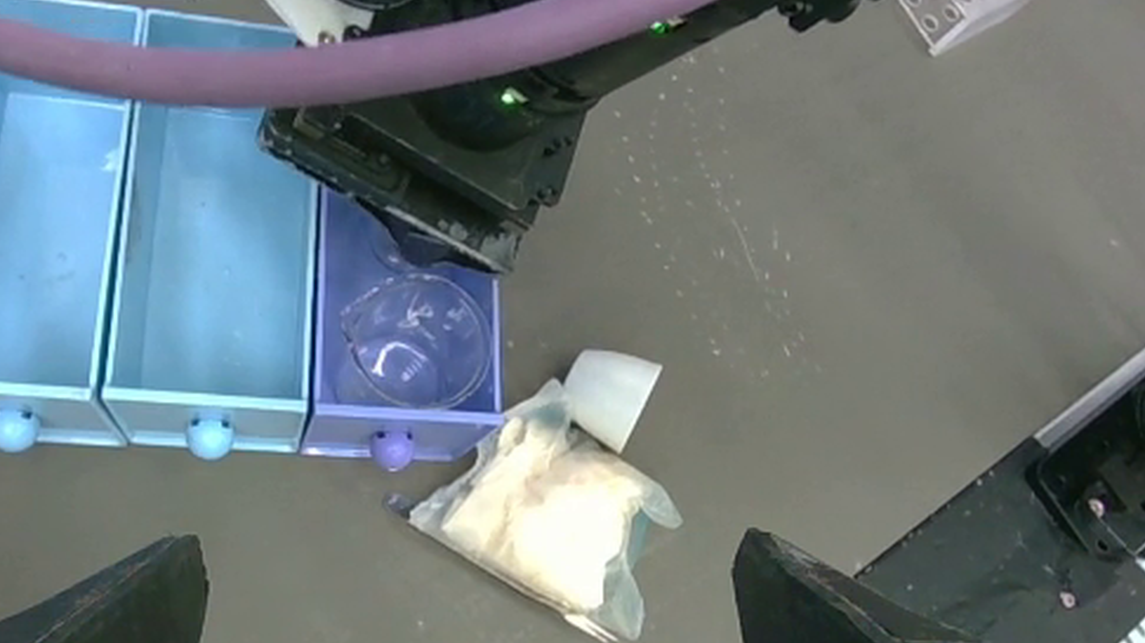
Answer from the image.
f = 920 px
spatial distance the small white cup seen at (606, 385) to the blue tray seen at (10, 227): 27.7 cm
true width of the small white cup: 3.7 cm
